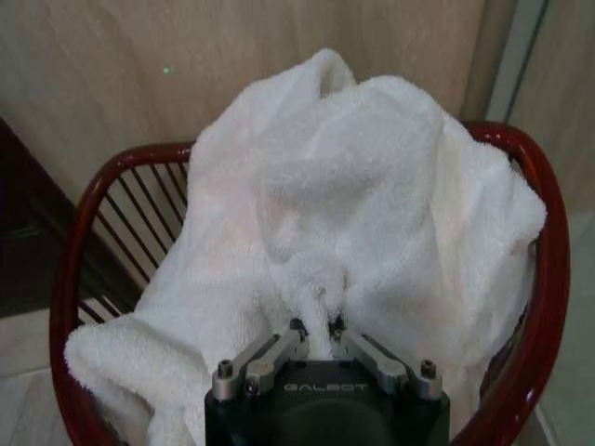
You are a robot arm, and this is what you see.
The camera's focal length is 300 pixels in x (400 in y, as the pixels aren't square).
more distant: the surface at (x=293, y=53) or the surface at (x=62, y=384):
The surface at (x=293, y=53).
